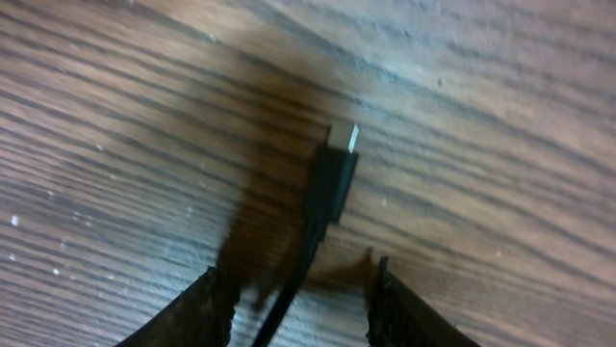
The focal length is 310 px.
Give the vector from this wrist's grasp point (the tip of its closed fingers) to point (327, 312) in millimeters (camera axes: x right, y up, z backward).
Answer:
(8, -11, -7)

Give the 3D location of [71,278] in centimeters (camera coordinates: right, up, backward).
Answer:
(-7.5, -3.4, -9.9)

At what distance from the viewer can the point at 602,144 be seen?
0.093 meters

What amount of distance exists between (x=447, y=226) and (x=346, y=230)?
31 mm

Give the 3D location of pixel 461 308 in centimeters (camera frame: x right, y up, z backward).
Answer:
(5.2, -4.5, -10.2)

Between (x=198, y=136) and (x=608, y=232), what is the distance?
5.14 inches

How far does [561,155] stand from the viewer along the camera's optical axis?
93 mm

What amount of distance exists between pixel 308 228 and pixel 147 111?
0.059 metres

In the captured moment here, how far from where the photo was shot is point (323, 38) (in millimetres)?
87

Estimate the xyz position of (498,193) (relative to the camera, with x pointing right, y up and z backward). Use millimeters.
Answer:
(59, -7, -95)

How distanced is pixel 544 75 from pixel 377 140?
2.01 inches

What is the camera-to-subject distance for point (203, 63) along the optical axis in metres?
0.088

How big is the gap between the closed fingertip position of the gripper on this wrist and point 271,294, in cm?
1.3

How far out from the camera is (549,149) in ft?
0.305

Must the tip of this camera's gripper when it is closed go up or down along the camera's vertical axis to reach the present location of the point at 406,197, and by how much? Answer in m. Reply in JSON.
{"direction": "up", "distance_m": 0.027}

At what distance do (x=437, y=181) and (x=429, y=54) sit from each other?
0.122ft

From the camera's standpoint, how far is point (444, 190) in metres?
0.095

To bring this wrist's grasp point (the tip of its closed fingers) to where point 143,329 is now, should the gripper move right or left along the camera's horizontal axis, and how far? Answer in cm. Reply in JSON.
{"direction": "left", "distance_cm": 3.0}

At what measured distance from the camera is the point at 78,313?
0.333ft

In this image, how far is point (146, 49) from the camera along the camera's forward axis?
0.087 meters

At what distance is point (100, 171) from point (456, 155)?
4.21 inches

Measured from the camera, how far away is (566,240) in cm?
9.8
